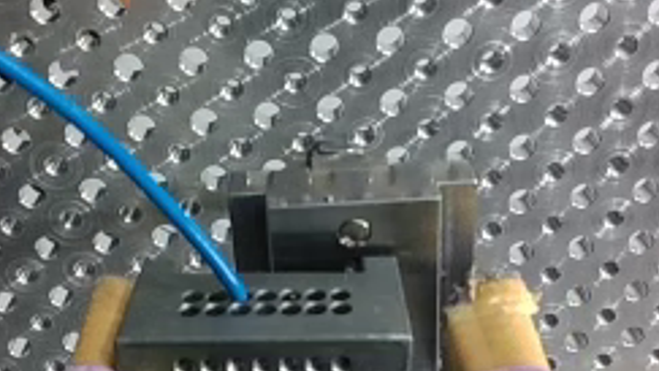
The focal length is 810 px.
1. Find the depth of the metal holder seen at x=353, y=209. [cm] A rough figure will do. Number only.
12
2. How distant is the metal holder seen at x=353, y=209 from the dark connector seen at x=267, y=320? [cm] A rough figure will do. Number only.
2
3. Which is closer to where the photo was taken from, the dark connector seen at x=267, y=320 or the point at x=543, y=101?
dark connector seen at x=267, y=320
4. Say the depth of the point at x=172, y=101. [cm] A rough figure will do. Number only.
25
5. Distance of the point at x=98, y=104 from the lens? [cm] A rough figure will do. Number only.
25
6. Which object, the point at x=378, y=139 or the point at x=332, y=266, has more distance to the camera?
point at x=378, y=139
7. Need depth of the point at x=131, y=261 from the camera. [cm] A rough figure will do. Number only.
27
